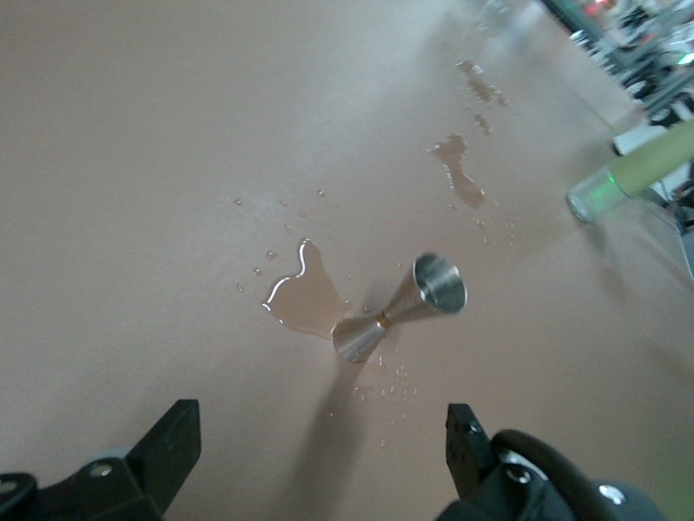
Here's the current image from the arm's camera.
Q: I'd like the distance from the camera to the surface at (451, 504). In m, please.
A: Approximately 0.085 m.
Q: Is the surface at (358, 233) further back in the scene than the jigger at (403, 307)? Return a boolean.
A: true
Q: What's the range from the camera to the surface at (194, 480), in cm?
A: Somewhere near 26.2 cm.
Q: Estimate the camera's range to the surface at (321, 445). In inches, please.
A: Maybe 12.4 in.
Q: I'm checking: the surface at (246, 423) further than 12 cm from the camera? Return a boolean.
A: true
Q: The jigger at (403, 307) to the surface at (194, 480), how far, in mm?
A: roughly 180 mm
